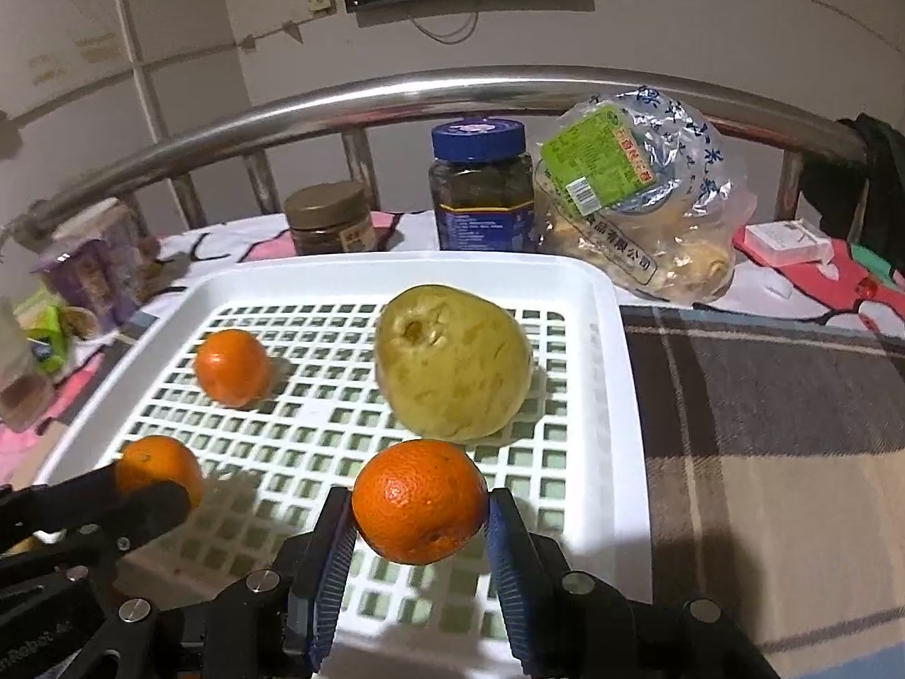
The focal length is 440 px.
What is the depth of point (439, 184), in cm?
26.6
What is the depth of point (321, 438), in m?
0.219
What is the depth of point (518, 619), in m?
0.074
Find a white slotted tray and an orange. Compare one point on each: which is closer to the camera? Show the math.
White slotted tray: pixel (420, 636), depth ≈ 14.1 cm
Orange: pixel (420, 501), depth ≈ 10.7 cm
Depths: 10.7 < 14.1
Closer to the camera: orange
